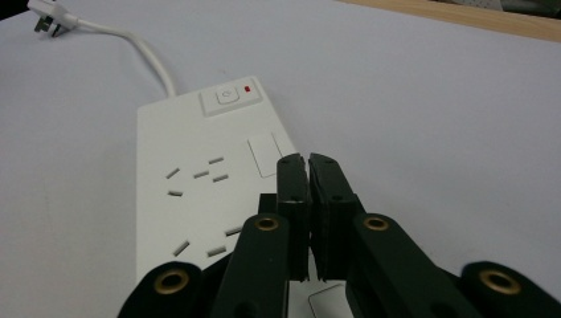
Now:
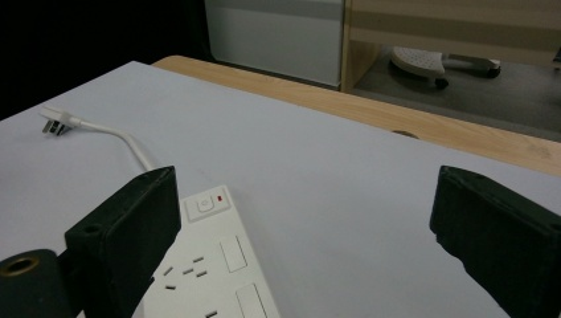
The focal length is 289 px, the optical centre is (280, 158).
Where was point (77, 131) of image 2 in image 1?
[75, 33]
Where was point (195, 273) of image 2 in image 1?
[211, 177]
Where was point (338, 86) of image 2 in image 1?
hidden
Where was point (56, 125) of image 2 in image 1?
[49, 22]
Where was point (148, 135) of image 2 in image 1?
[159, 36]
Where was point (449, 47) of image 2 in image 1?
out of view
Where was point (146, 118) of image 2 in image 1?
[156, 19]
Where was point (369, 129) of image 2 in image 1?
[447, 26]
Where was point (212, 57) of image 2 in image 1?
out of view
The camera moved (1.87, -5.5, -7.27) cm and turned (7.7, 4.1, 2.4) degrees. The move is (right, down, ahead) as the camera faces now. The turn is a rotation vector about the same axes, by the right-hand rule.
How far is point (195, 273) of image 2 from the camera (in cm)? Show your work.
In image 1: (211, 177)
Lens distortion: small
Corrected for the turn = (211, 177) rotated by (-7.7, -4.1, -2.4) degrees = (189, 221)
Disparity in y = 221 − 273 = -52 px
Pixels from centre = 221 − 158 = 63 px
Depth = (focal length × move down − pixels from centre × move ahead) ÷ disparity = (289 × (-5.5) − 63 × (-7.27)) ÷ (-52) = (-1589.5 − (-458.01)) ÷ (-52) = -1131.49 ÷ (-52) = 21.8 cm
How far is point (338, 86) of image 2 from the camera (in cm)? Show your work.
In image 1: hidden, so can't triangulate
Estimated depth ≈ 152.1 cm
